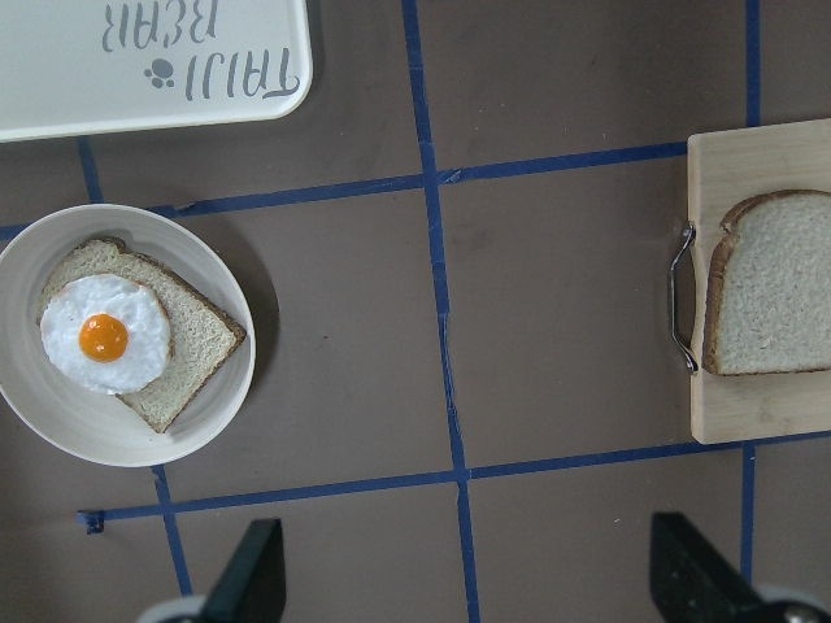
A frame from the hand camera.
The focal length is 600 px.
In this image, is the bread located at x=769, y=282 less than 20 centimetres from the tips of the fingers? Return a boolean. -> false
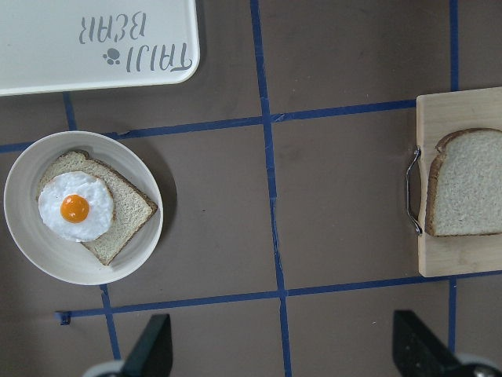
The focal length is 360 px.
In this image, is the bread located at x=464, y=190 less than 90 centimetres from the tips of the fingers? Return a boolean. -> true
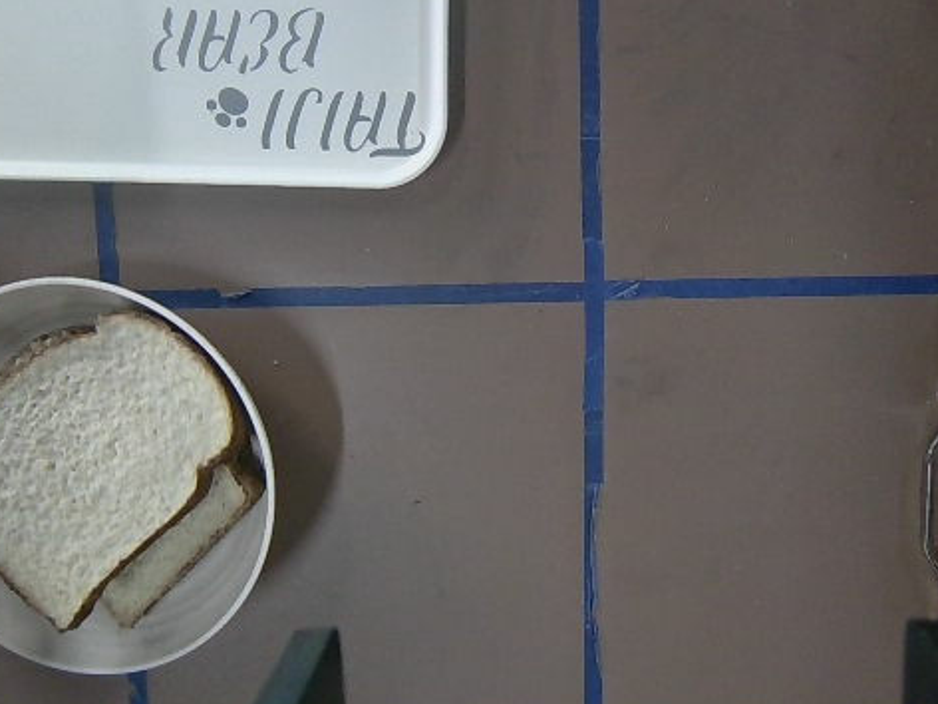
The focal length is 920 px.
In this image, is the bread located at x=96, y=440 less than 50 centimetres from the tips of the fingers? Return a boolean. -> true
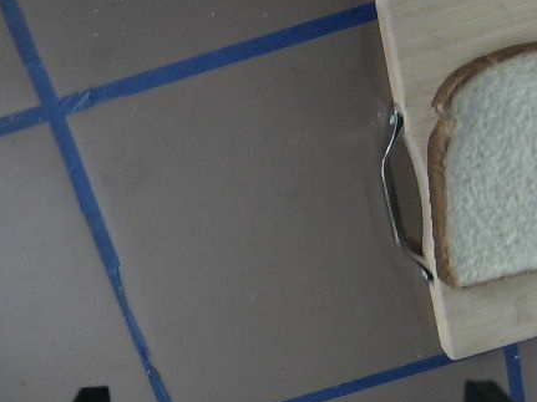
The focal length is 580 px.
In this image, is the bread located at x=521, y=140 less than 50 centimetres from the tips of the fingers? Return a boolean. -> true
